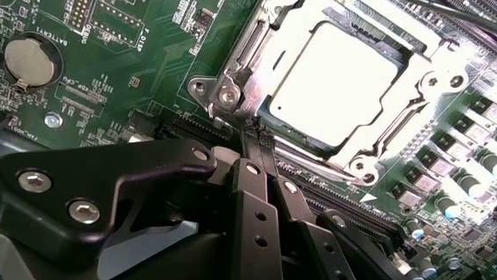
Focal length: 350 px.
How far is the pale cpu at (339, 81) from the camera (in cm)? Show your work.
True size ≈ 4.2 cm
Endpoints: (305, 133), (365, 43)
Size in pixels = √((365 - 305)² + (133 - 43)²) = 108 px
Depth = focal length · true size / size in pixels = 350 · 4.2 / 108 = 13.6 cm
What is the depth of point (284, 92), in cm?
14.2
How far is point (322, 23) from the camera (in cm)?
12.9
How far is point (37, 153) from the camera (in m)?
0.078
